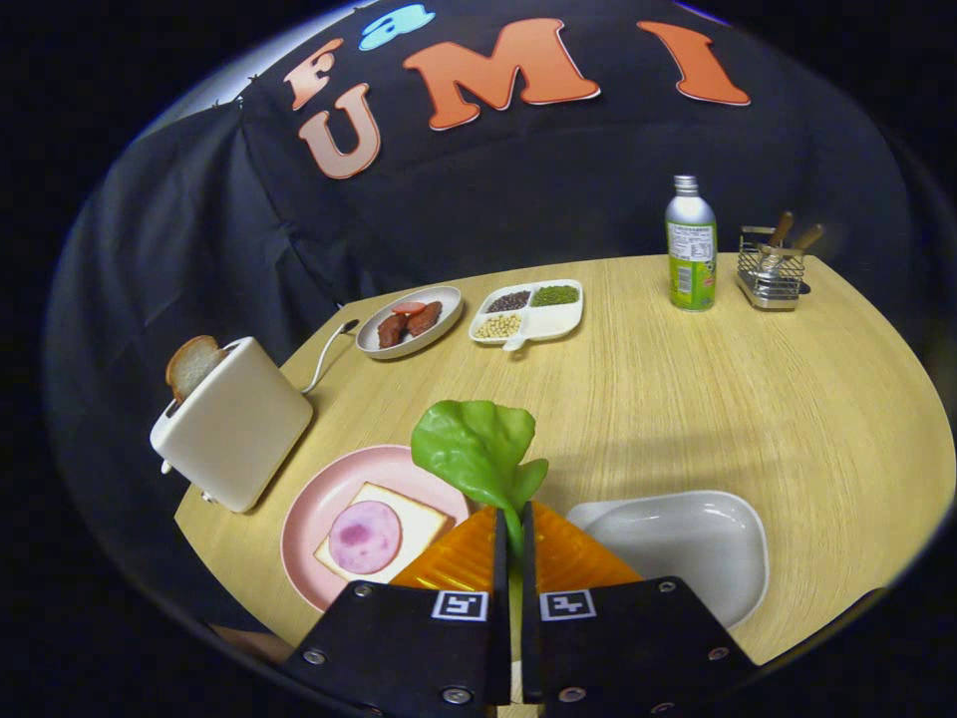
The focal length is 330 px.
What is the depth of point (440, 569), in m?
0.09
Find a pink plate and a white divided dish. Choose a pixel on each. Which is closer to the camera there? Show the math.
Pink plate: pixel (376, 465), depth ≈ 29.4 cm
White divided dish: pixel (549, 322), depth ≈ 42.2 cm
Compare the depths: 29.4 < 42.2
Closer to the camera: pink plate
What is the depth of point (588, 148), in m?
0.47
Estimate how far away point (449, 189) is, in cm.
62.9
